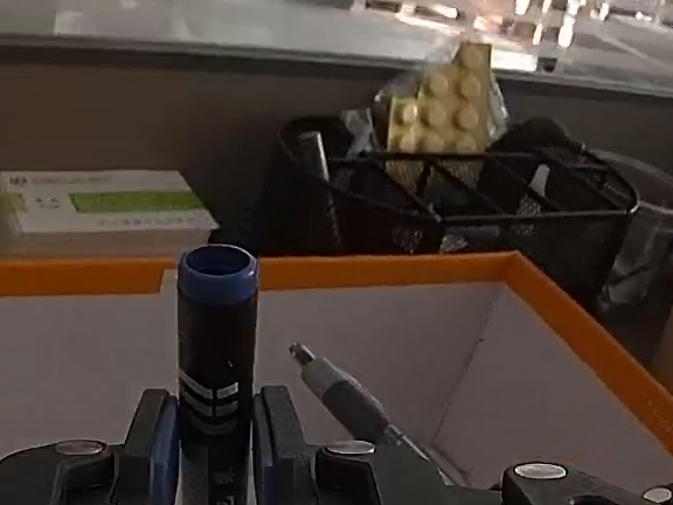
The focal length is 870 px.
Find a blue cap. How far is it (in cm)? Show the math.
Pixel: (212, 275)
Opposite edges: (178, 274), (257, 274)
Size in pixels = 257 − 178 = 79 px
Real size ≈ 1.1 cm
Distance from the camera = focal length × real size ÷ size in pixels = 870 × 1.1 ÷ 79 = 12.1 cm
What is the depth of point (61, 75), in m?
0.39
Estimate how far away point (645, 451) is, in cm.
27.2
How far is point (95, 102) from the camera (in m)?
0.40
